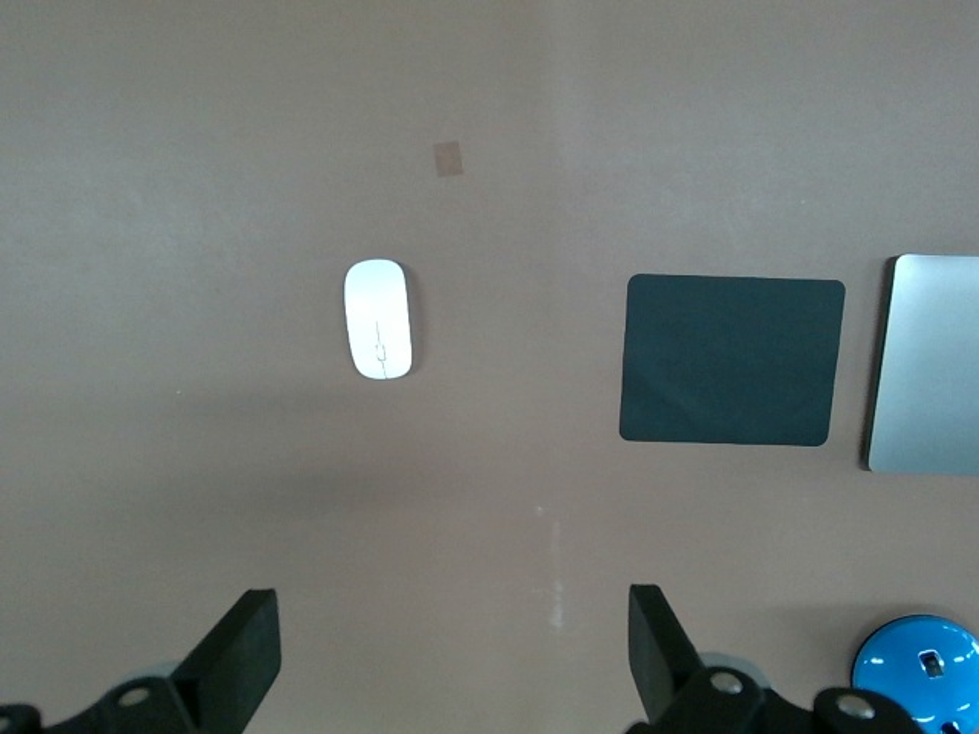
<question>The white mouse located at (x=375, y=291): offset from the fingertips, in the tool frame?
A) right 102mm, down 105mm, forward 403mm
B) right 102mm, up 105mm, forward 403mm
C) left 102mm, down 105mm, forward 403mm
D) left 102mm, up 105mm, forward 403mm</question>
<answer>D)</answer>
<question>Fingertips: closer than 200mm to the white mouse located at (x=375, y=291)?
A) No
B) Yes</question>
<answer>A)</answer>
